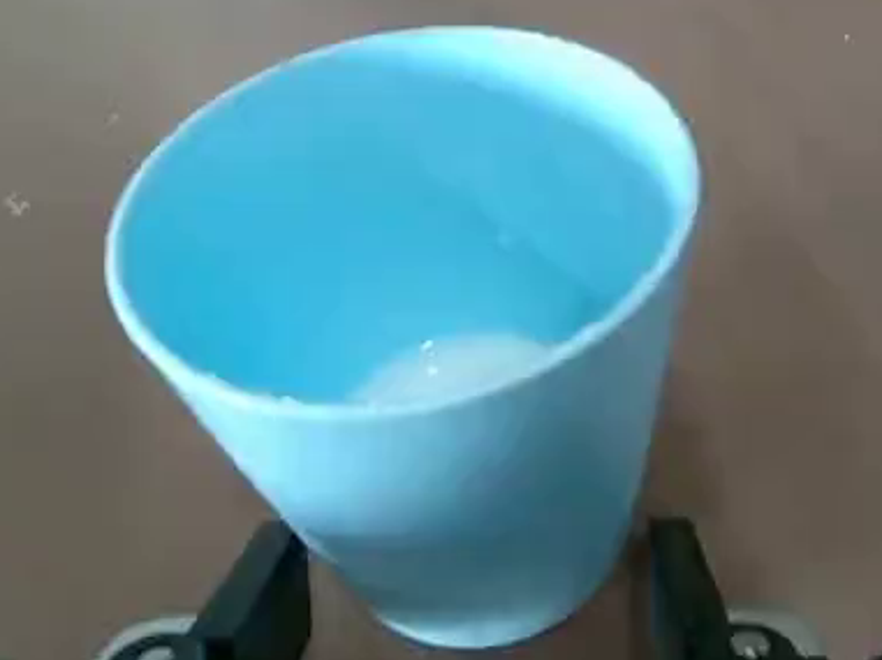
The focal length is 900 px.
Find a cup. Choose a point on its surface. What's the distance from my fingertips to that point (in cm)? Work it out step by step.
Where the fingertips would meet: at (484, 547), depth ≈ 15.6 cm
Cup: at (461, 299), depth ≈ 16.8 cm
Ahead = object depth - fingertip depth = 16.8 - 15.6 = 1.2 cm
Right of the fingertips ≈ -0.5 cm
Down from the fingertips ≈ -4.2 cm
Straight-line distance = sqrt(ahead^2 + right^2 + down^2) = sqrt(1.2^2 + (-0.5)^2 + (-4.2)^2) = 4.4 cm
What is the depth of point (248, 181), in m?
0.13
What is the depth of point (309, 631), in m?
0.15
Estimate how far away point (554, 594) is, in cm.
14.1
